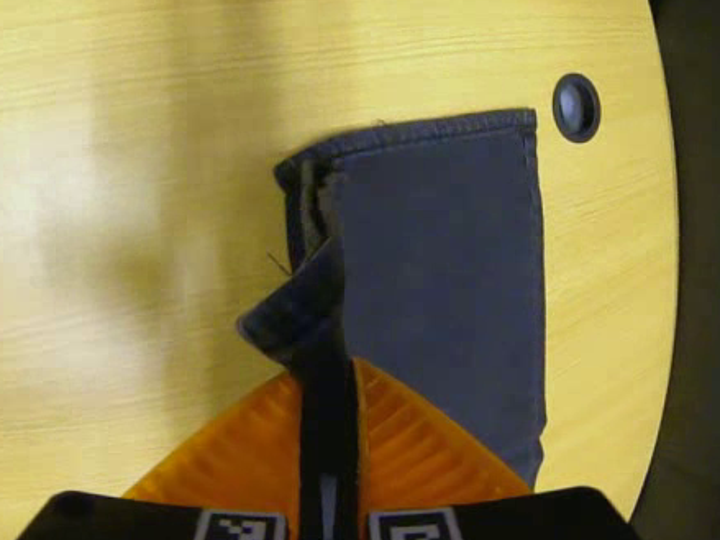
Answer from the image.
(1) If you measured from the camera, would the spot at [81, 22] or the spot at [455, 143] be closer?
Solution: the spot at [81, 22]
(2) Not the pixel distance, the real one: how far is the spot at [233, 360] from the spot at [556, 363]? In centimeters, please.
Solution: approximately 25.3 cm
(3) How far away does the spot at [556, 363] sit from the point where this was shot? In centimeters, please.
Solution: approximately 39.8 cm
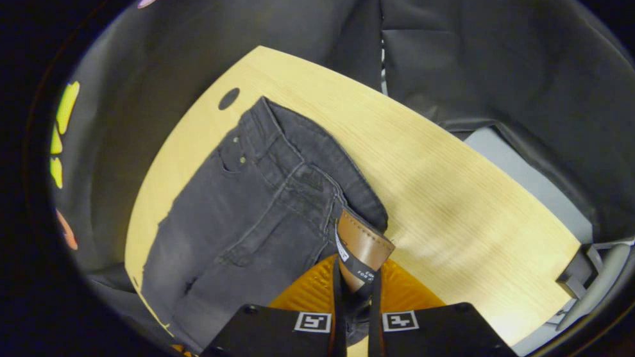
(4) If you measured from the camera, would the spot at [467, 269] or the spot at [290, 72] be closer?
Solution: the spot at [467, 269]
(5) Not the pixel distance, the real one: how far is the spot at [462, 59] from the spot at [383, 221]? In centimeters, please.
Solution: approximately 78.6 cm
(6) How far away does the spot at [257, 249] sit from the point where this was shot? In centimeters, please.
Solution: approximately 19.6 cm
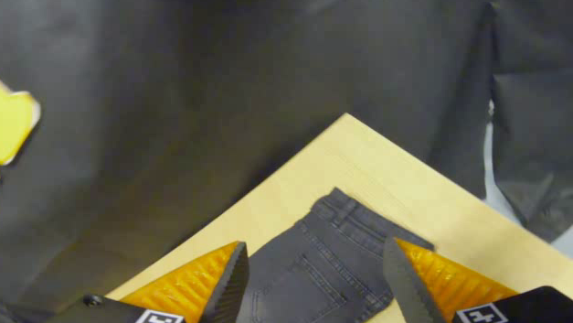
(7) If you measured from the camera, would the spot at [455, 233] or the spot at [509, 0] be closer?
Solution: the spot at [455, 233]
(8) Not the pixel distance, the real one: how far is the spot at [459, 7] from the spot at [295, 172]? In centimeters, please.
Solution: approximately 42.0 cm
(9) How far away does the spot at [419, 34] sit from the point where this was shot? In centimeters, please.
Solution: approximately 39.1 cm
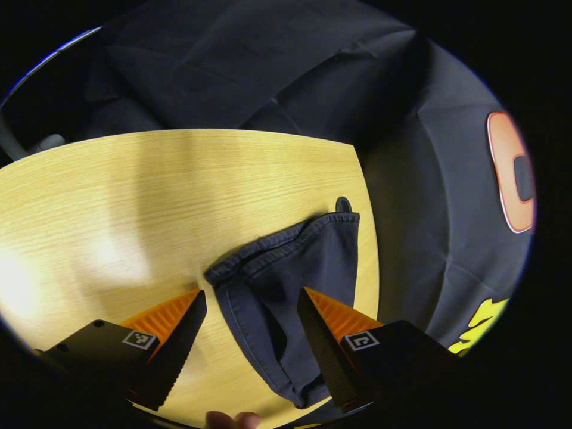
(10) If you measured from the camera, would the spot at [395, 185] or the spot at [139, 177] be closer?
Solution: the spot at [139, 177]
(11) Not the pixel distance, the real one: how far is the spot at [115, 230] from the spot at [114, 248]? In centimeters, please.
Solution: approximately 1.7 cm
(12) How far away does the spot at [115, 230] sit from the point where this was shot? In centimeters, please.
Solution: approximately 10.7 cm
